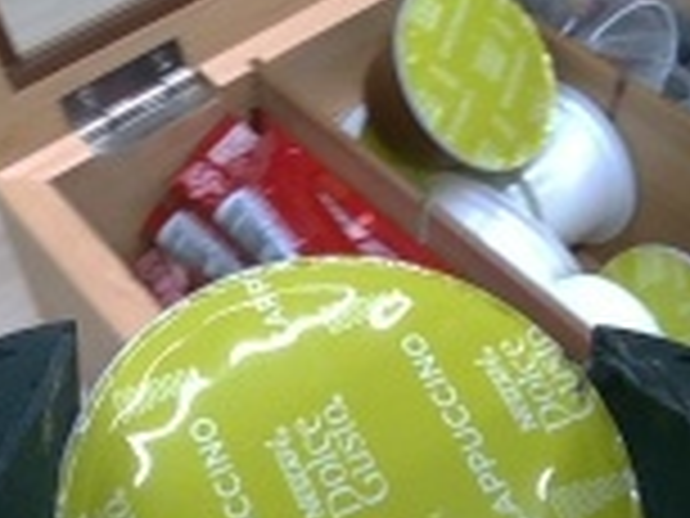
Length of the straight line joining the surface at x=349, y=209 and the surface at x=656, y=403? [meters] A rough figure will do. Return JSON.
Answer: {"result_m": 0.17}
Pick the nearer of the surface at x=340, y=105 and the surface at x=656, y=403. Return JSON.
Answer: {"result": "surface at x=656, y=403"}
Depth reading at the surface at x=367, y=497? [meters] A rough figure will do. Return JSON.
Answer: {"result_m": 0.08}
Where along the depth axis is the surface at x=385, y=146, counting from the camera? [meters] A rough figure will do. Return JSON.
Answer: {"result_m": 0.27}
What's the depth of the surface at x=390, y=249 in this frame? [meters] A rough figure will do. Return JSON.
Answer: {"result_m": 0.24}
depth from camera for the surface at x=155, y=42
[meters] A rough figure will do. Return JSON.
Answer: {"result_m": 0.27}
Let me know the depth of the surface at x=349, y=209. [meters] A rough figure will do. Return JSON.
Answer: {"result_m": 0.25}
